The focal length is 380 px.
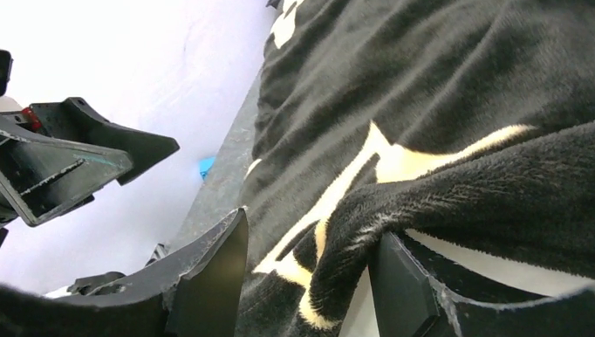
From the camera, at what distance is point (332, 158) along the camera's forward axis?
9.80 inches

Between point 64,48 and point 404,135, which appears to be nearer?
point 404,135

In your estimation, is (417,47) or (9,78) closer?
(417,47)

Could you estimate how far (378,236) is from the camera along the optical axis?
0.405 feet

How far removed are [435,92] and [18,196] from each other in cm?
29.0

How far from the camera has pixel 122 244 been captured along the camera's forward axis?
0.800 m

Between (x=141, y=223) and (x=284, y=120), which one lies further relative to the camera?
(x=141, y=223)

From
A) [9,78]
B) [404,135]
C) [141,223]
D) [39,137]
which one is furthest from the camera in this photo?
[141,223]

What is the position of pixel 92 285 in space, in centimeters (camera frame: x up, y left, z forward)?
(-15.1, 26.4, 48.8)

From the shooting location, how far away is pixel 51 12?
70.0cm

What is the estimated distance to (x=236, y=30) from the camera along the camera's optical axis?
33.73 inches

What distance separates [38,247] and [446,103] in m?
0.809

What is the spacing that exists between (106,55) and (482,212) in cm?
79.4

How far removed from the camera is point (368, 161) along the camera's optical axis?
21.9 cm

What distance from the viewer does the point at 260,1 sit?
2.870 feet

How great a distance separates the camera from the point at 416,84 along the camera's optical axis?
228 millimetres

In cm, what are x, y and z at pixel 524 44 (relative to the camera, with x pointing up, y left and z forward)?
(5.5, -10.1, 16.4)

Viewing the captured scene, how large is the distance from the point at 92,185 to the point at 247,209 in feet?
0.382

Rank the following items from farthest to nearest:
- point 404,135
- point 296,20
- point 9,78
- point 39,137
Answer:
point 296,20 → point 9,78 → point 39,137 → point 404,135

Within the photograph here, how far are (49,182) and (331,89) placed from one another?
0.223 m

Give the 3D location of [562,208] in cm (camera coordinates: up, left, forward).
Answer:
(-1.3, -8.7, 12.0)

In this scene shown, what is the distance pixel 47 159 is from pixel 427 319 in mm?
299

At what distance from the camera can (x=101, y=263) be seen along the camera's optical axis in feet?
2.576
